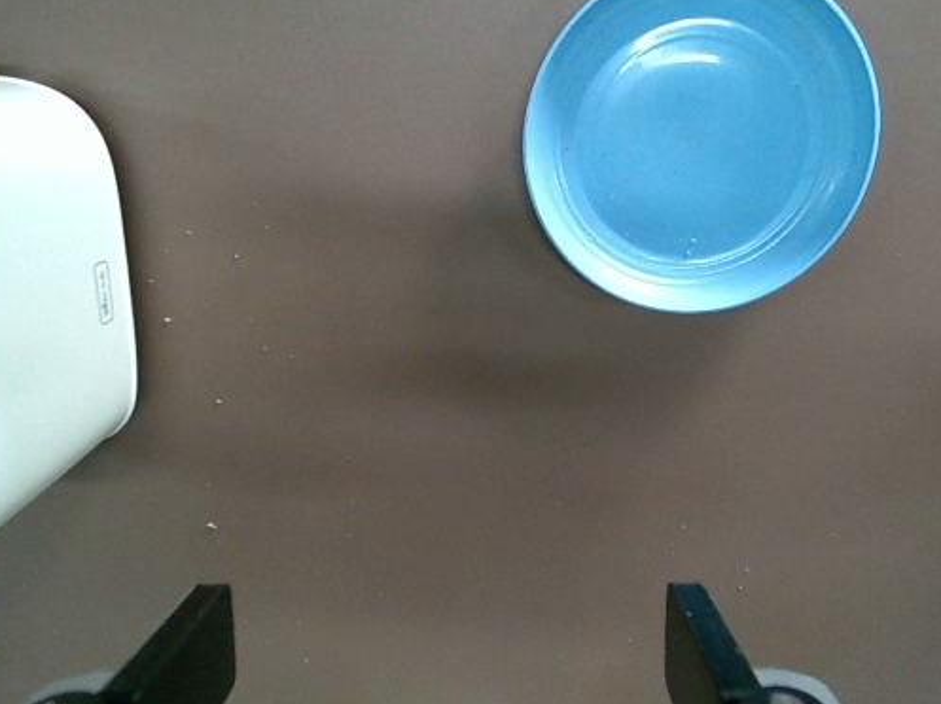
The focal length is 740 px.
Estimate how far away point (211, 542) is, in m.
0.537
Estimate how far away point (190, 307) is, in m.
0.478
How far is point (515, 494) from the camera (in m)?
0.517
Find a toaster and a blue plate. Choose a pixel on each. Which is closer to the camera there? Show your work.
Toaster: pixel (10, 322), depth ≈ 35.2 cm
Blue plate: pixel (701, 144), depth ≈ 43.1 cm
Depths: 35.2 < 43.1
Answer: toaster
